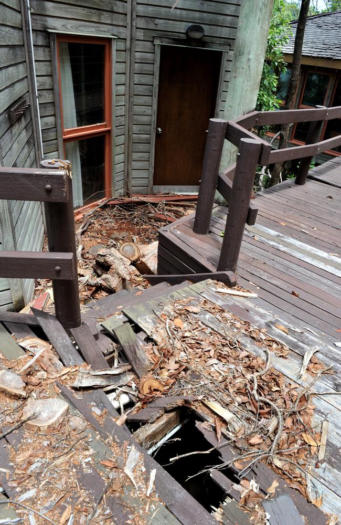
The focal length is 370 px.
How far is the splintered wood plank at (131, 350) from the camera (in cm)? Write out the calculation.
Endpoints: (119, 325), (146, 375)
True size ≈ 38.3 cm
Size in pixels = √((146 − 119)² + (375 − 325)²) = 57 px
Distance from the camera = focal length × true size / size in pixels = 370 × 38.3 / 57 = 248.6 cm
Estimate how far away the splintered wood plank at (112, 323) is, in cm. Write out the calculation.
Endpoints: (106, 330), (122, 315)
True size ≈ 16.7 cm
Size in pixels = √((122 − 106)² + (330 − 315)²) = 22 px
Distance from the camera = focal length × true size / size in pixels = 370 × 16.7 / 22 = 280.9 cm
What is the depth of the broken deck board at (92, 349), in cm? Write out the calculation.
Endpoints: (81, 324), (105, 370)
True size ≈ 34.4 cm
Size in pixels = √((105 − 81)² + (370 − 324)²) = 52 px
Distance from the camera = focal length × true size / size in pixels = 370 × 34.4 / 52 = 244.8 cm
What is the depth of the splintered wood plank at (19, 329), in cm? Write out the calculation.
Endpoints: (2, 322), (35, 335)
True size ≈ 23.8 cm
Size in pixels = √((35 − 2)² + (335 − 322)²) = 35 px
Distance from the camera = focal length × true size / size in pixels = 370 × 23.8 / 35 = 251.6 cm
